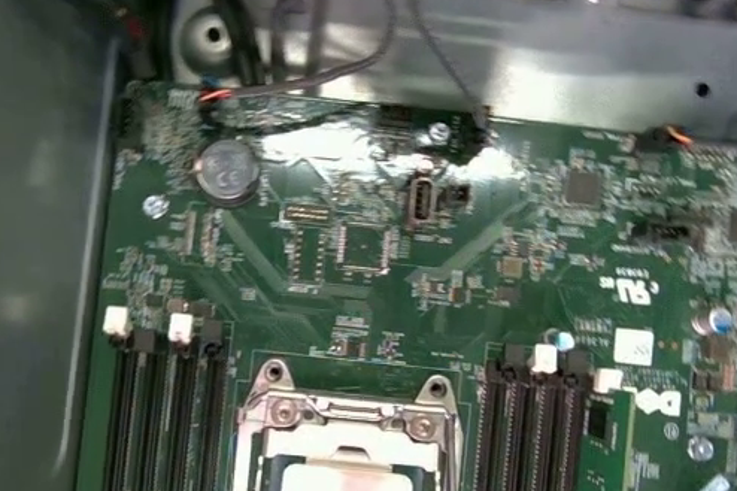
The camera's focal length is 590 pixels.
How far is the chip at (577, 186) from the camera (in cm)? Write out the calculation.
True size ≈ 1.3 cm
Endpoints: (564, 185), (601, 190)
Apparent size = √((601 − 564)² + (190 − 185)²) = 37 px
Depth = focal length × true size ÷ apparent size = 590 × 1.3 ÷ 37 = 20.7 cm
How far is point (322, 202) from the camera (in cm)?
20.4
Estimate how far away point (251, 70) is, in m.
0.22
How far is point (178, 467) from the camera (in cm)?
19.7
